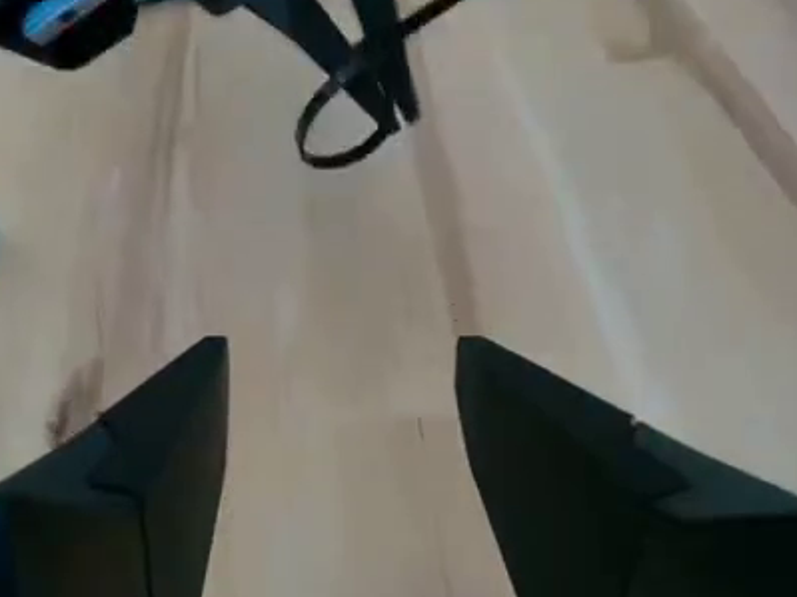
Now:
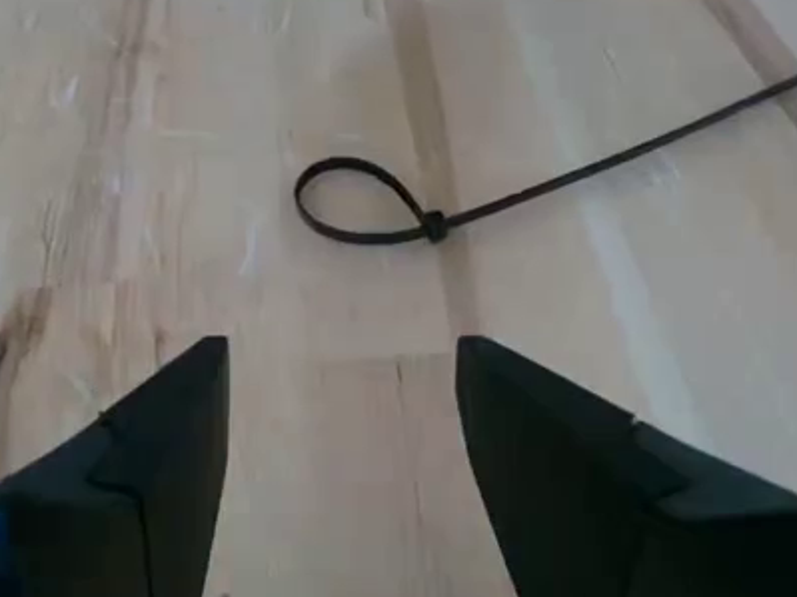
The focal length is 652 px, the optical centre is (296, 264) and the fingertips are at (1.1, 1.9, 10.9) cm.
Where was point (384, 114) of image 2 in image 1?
[398, 194]
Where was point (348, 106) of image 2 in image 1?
[364, 188]
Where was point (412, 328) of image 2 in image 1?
[426, 381]
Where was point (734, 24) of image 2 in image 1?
[719, 90]
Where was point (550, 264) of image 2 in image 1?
[553, 321]
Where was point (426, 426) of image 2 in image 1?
[445, 481]
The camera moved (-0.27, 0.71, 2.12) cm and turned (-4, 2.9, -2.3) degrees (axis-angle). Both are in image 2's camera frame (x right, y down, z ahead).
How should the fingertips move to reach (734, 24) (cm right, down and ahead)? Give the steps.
Same point in image 1: (719, 90)
Lens distortion: small
With the camera's turn undone = (719, 90) rotated by (4, -2.9, 2.3) degrees = (689, 63)
Disparity in x = 689 - 734 = -45 px
Pixels from centre = 689 - 296 = 393 px
Depth = (focal length * move right - pixels from centre * move ahead) / disparity = (652 * (-0.27) - 393 * 2.12) / (-45) = (-176.04 - 833.16) / (-45) = -1009.2 / (-45) = 22.4 cm
Right of the camera ≈ 15.3 cm
Down from the camera ≈ -8.4 cm
Offset = (right, down, depth) - fingertips = (15.3, -8.4, 22.4) - (1.1, 1.9, 10.9) = (14.2, -10.3, 11.5) cm
If I closed now, would that point be between the fingertips? no
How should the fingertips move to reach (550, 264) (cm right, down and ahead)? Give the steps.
Same point in image 1: (553, 321)
Lens distortion: small
With the camera's turn undone = (553, 321) rotated by (4, -2.9, 2.3) degrees = (513, 284)
Disparity in x = 513 - 550 = -37 px
Pixels from centre = 513 - 296 = 217 px
Depth = (focal length * move right - pixels from centre * move ahead) / disparity = (652 * (-0.27) - 217 * 2.12) / (-37) = (-176.04 - 460.04) / (-37) = -636.08 / (-37) = 17.2 cm
Right of the camera = (x - centre x) * depth / focal length = (550 - 296) * 17.2 / 652 = 6.7 cm
Down from the camera = (y - centre y) * depth / focal length = (264 - 264) * 17.2 / 652 = 0.0 cm
Offset = (right, down, depth) - fingertips = (6.7, 0.0, 17.2) - (1.1, 1.9, 10.9) = (5.6, -1.9, 6.3) cm
If I closed now, would that point be between the fingertips? no
